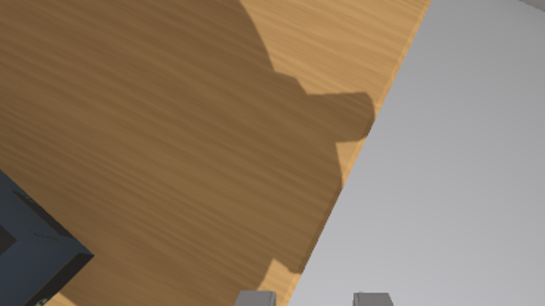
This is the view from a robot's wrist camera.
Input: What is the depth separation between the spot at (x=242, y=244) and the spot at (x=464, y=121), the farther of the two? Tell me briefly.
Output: Estimated 0.836 m.
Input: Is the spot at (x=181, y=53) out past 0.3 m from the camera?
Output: no
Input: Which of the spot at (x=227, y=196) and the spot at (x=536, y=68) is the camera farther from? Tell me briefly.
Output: The spot at (x=536, y=68) is deeper.
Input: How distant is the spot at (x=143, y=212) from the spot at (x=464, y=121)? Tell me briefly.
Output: I'd say 0.994 m.
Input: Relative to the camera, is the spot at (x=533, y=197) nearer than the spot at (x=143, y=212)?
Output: no
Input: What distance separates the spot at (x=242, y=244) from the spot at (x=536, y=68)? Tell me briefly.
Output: Around 1.182 m, point to point.
